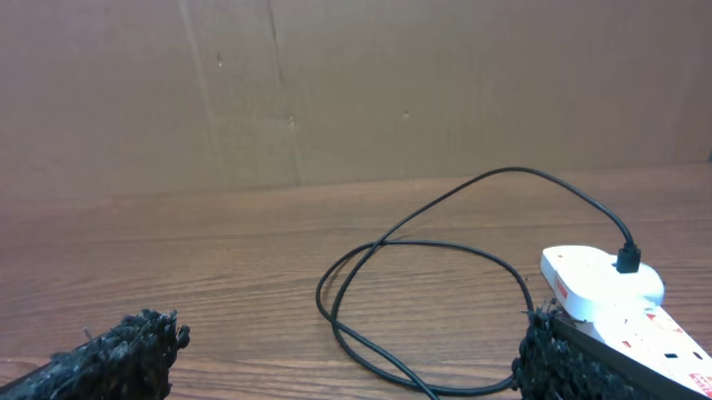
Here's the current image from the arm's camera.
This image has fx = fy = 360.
| line length the surface at x=328, y=332 to the socket @ x=606, y=291 | 23.0 centimeters |
| estimated depth of the surface at x=572, y=110 | 55.6 centimeters |
| depth order the socket @ x=606, y=291 vs the surface at x=328, y=332 - farther | the surface at x=328, y=332 |
